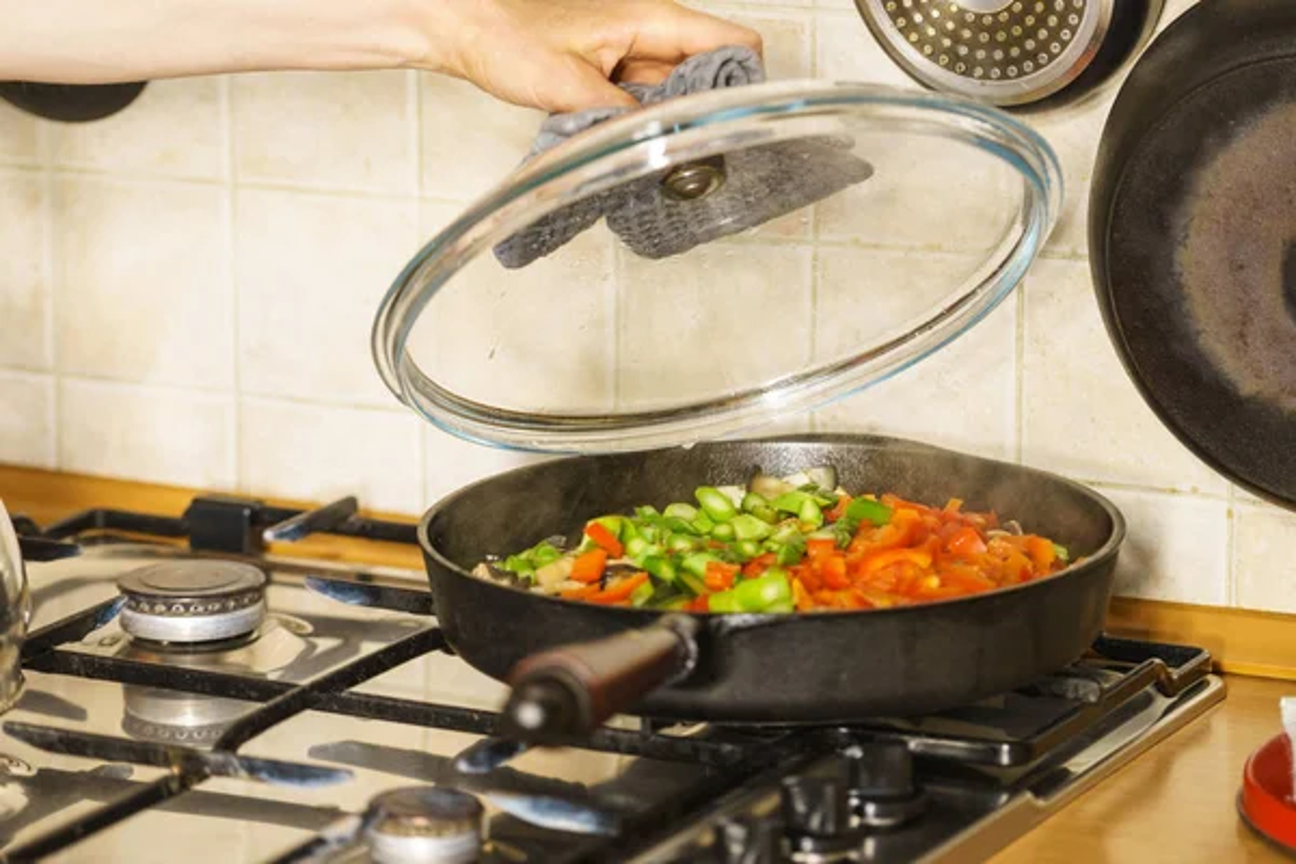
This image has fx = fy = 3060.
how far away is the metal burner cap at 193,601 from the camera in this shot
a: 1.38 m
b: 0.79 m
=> a
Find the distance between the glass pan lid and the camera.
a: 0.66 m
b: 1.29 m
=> b
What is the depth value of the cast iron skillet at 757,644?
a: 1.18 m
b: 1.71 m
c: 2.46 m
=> a
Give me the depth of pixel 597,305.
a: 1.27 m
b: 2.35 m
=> a
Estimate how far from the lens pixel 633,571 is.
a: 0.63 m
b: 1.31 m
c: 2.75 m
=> b
